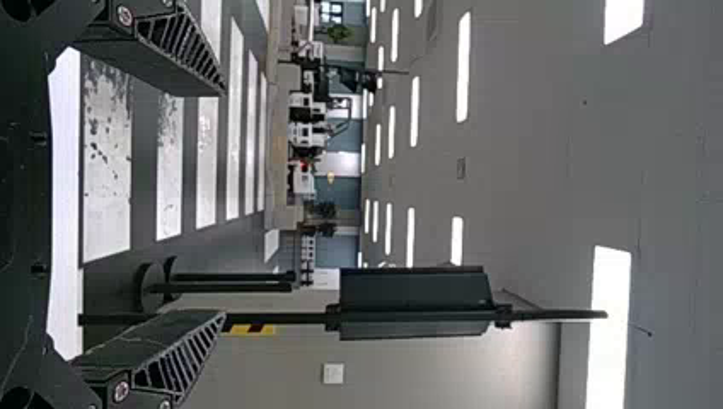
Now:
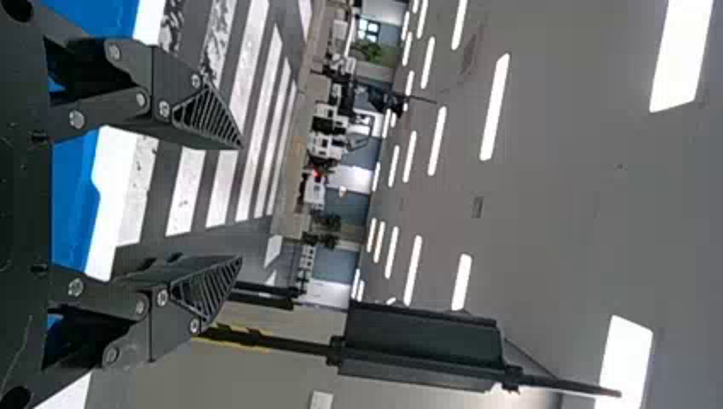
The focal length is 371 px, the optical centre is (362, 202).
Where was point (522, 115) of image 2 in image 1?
[490, 70]
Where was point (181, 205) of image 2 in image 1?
[167, 209]
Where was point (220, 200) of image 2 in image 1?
[207, 200]
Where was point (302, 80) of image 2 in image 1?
[271, 72]
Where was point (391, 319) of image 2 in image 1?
[382, 280]
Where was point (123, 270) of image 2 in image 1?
[120, 277]
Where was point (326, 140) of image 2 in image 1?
[306, 129]
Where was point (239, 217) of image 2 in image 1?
[230, 215]
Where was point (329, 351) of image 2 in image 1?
[327, 318]
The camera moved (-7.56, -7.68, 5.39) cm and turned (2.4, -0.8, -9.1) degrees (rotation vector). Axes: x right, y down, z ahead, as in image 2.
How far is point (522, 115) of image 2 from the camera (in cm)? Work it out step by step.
In image 1: (490, 70)
Lens distortion: small
Corrected for the turn = (490, 70) rotated by (-2.4, 0.8, 9.1) degrees = (512, 109)
Parallax in x = 512 - 522 = -10 px
Pixels from centre = 512 - 362 = 150 px
Depth = (focal length * move right - pixels from centre * move ahead) / parallax = (371 * (-7.56) - 150 * 5.39) / (-10) = (-2804.76 - 808.5) / (-10) = -3613.26 / (-10) = 361.3 cm
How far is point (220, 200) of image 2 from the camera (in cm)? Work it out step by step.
In image 1: (207, 200)
Lens distortion: small
Corrected for the turn = (207, 200) rotated by (-2.4, 0.8, 9.1) degrees = (214, 192)
Parallax in y = 192 - 200 = -8 px, too small to triangulate
Estimated depth: about 331.1 cm
